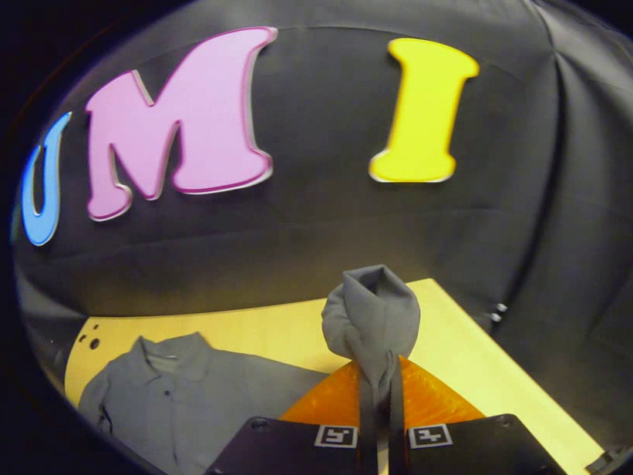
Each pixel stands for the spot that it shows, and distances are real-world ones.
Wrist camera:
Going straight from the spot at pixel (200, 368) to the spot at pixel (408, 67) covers 27.5 in.
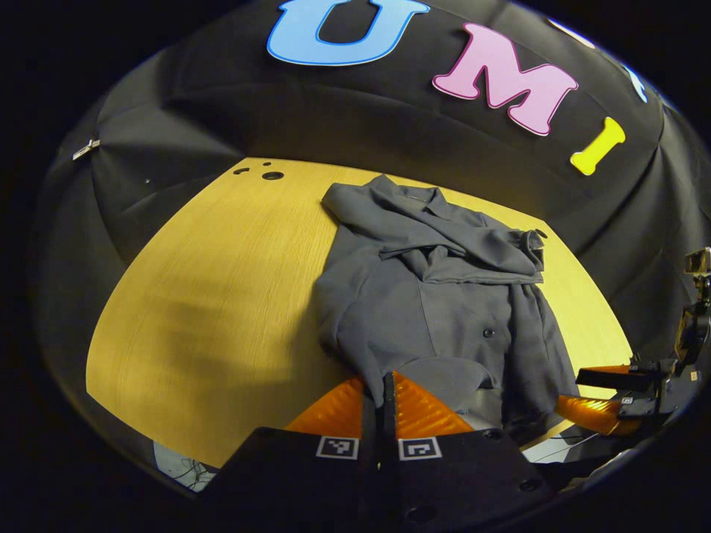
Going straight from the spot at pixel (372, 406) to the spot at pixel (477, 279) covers 11.5 in.
